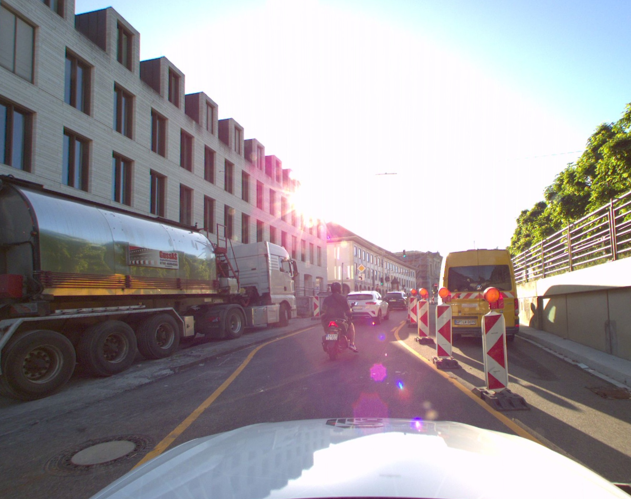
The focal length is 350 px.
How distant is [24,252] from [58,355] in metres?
1.76

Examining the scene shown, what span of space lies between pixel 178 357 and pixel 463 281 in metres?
9.06

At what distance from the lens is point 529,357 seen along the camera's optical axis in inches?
266

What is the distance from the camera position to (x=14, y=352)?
541 cm

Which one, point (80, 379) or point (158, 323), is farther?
point (158, 323)

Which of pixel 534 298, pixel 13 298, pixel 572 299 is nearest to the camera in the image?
pixel 13 298

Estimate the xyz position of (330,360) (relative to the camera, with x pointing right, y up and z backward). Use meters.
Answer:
(0.33, -2.30, -7.07)

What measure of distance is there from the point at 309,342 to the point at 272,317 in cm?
354

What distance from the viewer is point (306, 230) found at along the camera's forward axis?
43.0m

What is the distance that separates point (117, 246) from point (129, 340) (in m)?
1.90

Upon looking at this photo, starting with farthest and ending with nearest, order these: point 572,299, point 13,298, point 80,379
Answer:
point 572,299 > point 80,379 > point 13,298

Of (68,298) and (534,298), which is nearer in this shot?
(68,298)

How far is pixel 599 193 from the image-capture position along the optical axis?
15955 millimetres

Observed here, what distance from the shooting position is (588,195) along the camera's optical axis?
19.8 metres

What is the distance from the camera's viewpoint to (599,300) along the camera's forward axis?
6437 mm

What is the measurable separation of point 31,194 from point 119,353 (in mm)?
3154

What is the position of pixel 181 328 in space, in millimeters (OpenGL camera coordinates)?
(-3289, -1962, -8880)

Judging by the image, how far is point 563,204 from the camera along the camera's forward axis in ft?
69.0

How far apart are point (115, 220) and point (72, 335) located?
243 centimetres

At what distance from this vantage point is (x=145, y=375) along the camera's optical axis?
6647 mm

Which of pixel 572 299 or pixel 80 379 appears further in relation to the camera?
pixel 572 299

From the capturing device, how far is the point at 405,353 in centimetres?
768

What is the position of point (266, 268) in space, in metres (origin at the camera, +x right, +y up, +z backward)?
(-1.90, -0.79, -14.14)
